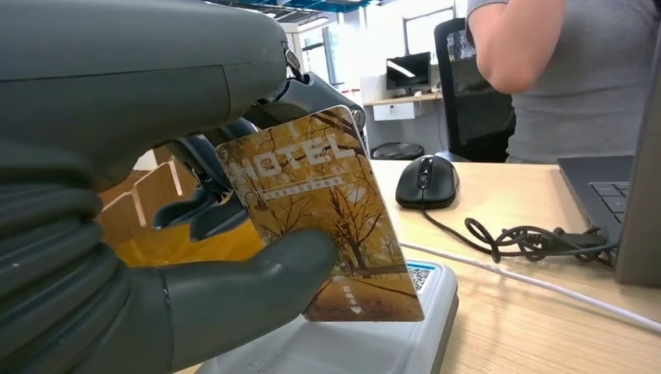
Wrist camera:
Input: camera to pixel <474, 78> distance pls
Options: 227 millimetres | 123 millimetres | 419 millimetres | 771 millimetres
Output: 771 millimetres
